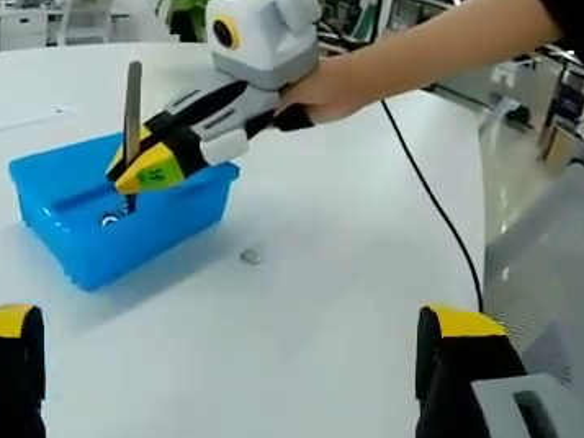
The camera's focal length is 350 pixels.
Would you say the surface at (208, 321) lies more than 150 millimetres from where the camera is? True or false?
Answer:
True
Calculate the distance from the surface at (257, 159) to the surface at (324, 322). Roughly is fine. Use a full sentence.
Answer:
Measured point to point, the surface at (257, 159) and the surface at (324, 322) are 26 centimetres apart.
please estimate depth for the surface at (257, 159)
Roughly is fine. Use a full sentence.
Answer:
The estimated depth of the surface at (257, 159) from the camera is 45 centimetres.
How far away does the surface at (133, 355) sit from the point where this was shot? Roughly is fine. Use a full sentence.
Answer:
The z-distance from the camera to the surface at (133, 355) is 18 centimetres.
